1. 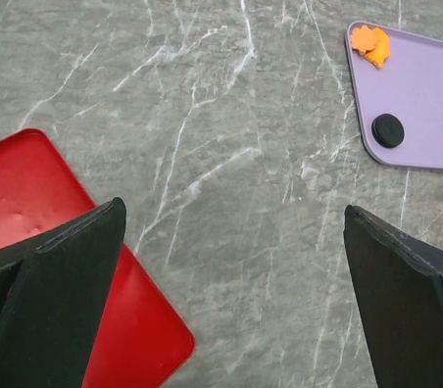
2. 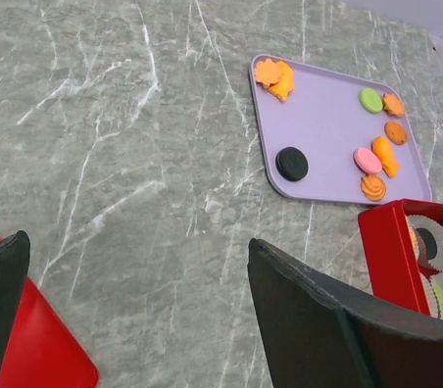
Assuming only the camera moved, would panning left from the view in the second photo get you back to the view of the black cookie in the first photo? yes
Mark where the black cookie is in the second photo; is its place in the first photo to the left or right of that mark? right
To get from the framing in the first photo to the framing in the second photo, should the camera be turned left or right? right
